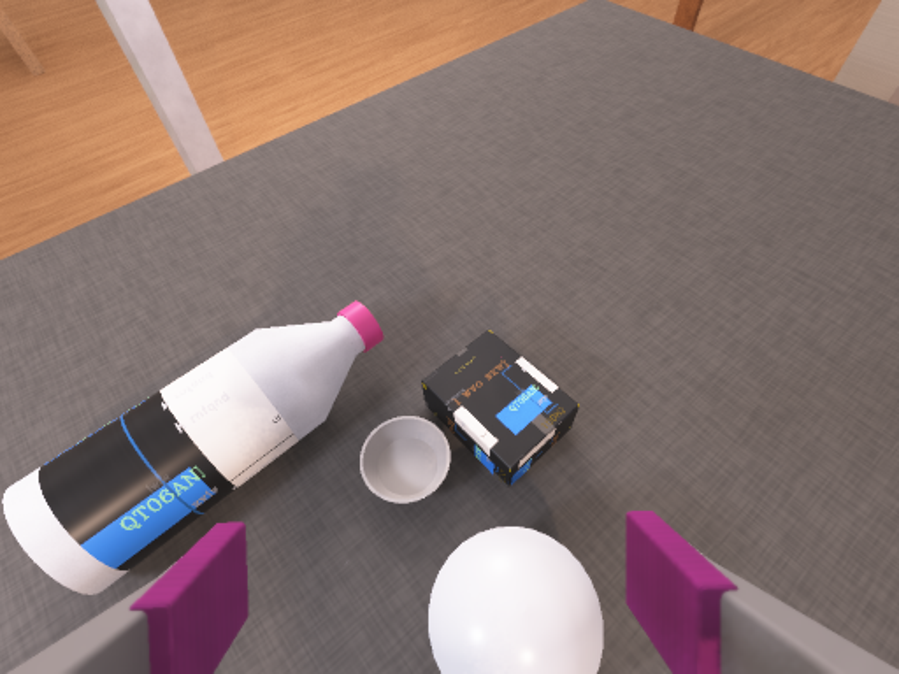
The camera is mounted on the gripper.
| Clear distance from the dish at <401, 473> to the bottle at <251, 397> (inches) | 1.0 in |
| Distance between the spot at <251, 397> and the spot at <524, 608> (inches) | 6.3 in |
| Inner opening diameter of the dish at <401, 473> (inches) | 1.9 in |
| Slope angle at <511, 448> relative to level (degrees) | 0° |
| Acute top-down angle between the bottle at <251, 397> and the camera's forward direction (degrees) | 50° |
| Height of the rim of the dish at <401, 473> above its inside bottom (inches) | 0.5 in |
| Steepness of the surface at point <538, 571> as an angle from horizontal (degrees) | 24° |
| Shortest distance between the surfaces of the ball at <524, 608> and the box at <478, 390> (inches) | 1.2 in |
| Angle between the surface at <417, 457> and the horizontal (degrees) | 0° |
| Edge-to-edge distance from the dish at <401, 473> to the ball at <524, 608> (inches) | 1.5 in |
